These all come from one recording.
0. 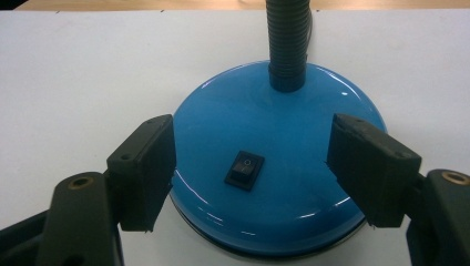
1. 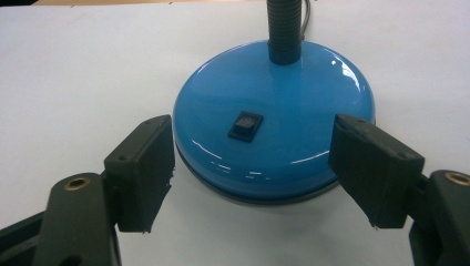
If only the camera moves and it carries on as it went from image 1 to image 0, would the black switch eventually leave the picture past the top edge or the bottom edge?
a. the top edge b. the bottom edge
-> b. the bottom edge
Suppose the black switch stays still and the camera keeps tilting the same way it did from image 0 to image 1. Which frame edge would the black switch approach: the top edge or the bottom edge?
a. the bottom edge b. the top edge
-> b. the top edge
